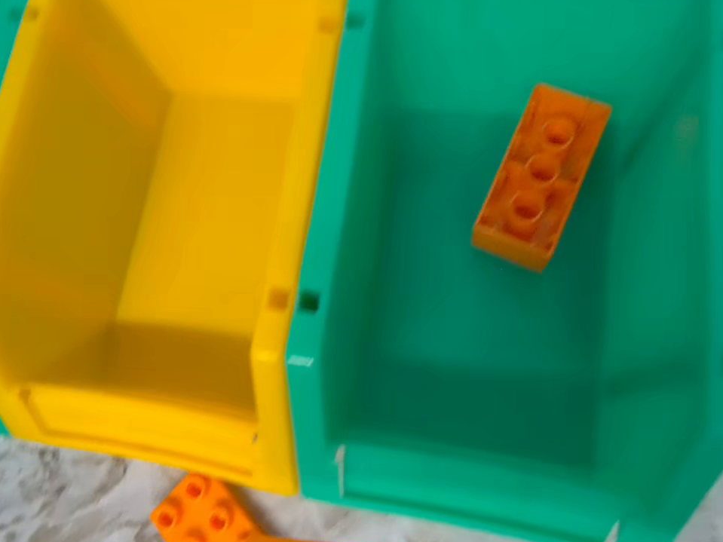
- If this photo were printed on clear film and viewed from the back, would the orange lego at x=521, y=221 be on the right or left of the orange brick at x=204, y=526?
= left
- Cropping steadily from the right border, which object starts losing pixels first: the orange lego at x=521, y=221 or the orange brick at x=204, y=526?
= the orange lego
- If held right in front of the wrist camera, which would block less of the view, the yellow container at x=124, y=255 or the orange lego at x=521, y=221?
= the orange lego
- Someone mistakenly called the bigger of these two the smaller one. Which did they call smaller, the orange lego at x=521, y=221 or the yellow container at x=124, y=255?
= the yellow container
